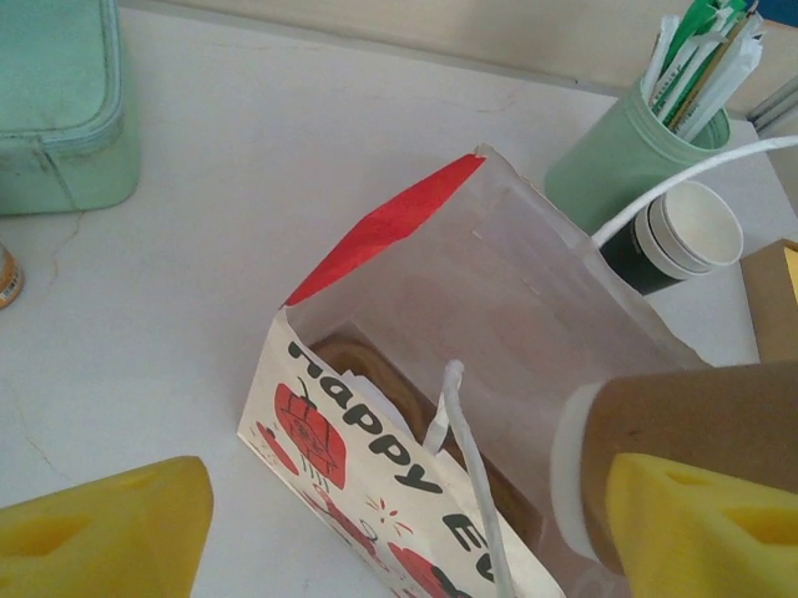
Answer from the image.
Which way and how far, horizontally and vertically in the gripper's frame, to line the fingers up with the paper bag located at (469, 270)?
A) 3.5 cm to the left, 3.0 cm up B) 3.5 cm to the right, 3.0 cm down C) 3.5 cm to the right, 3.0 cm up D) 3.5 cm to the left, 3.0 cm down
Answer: B
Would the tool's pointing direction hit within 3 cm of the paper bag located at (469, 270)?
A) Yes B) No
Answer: B
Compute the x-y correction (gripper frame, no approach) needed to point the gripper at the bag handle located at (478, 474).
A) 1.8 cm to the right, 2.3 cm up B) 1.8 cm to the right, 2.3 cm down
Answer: B
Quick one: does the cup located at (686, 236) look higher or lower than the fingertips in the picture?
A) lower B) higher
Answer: B
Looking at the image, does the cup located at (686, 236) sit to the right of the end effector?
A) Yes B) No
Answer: A
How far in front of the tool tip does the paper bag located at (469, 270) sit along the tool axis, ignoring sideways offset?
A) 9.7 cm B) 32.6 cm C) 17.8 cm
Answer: C
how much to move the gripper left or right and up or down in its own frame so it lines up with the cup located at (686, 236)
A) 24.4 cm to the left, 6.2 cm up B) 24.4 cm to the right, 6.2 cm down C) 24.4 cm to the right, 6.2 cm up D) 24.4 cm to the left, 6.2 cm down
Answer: B
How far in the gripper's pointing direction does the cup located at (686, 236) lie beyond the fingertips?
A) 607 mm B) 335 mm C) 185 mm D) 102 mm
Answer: B
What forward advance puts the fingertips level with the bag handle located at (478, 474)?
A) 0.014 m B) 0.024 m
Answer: B
